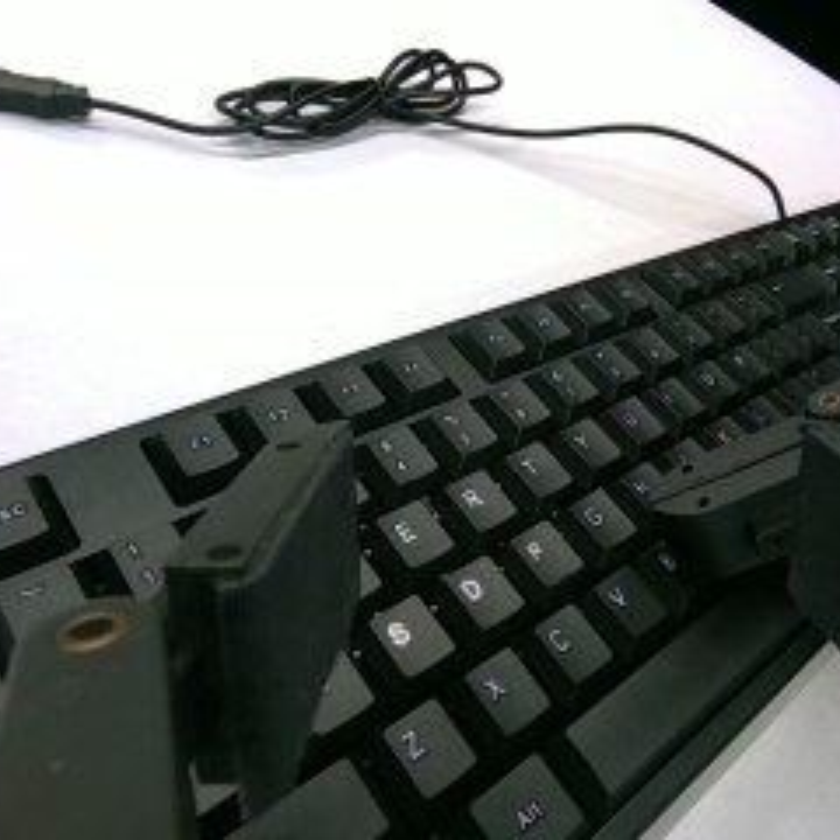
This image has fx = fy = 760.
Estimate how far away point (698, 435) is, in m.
0.21
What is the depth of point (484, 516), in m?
0.17
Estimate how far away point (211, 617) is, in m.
0.07
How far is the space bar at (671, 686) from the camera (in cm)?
15.0
